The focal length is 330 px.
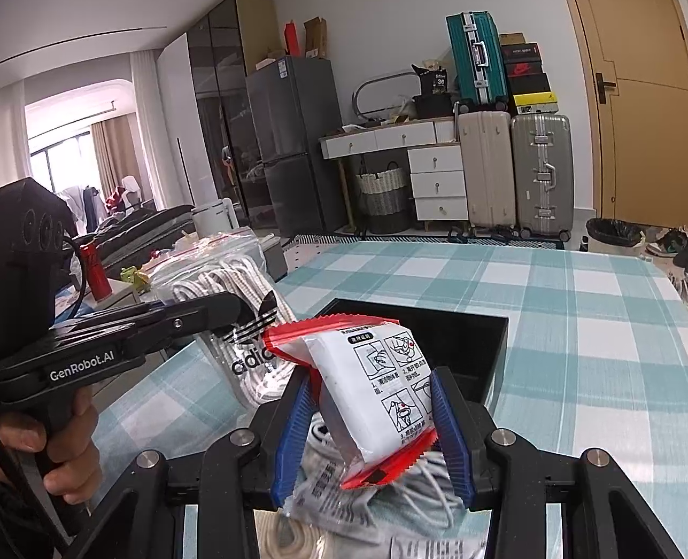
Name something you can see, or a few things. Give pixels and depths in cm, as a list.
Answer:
- black box (469, 336): 27.1 cm

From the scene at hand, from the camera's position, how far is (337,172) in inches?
96.12

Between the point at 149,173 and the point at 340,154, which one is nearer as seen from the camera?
the point at 340,154

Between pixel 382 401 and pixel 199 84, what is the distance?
3462mm

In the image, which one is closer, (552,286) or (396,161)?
(552,286)

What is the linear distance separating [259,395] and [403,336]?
0.104 meters

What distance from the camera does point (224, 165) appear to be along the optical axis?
9.700ft

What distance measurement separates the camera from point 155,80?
281.4 centimetres

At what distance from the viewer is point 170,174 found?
3.240 m

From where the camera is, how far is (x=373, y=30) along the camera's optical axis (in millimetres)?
1982

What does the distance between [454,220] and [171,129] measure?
3104 millimetres

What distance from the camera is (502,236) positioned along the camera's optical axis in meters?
1.790

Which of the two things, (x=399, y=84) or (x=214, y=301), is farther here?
(x=399, y=84)

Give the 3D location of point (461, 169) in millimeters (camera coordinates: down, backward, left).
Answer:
(-663, -1792, -687)

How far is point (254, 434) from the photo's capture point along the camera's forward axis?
78 mm

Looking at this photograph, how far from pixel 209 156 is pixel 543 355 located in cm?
335.3

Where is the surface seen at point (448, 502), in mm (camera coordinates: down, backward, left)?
(153, -179, -69)

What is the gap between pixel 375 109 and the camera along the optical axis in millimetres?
2260
